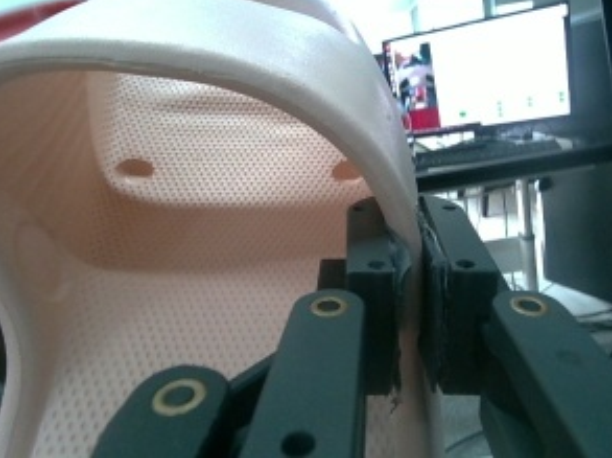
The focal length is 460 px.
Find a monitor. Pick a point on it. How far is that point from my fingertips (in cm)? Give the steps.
Where the fingertips would meet: at (398, 233), depth ≈ 11.2 cm
Monitor: at (479, 72), depth ≈ 155.3 cm
Ahead = object depth - fingertip depth = 155.3 - 11.2 = 144.1 cm
Right of the fingertips ≈ 39.1 cm
Down from the fingertips ≈ -46.6 cm
Straight-line distance = √(ahead² + right² + down²) = √(144.1² + 39.1² + (-46.6)²) = 156.4 cm
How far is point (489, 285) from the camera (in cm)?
7.8
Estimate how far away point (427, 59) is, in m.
1.602
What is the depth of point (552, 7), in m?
1.415
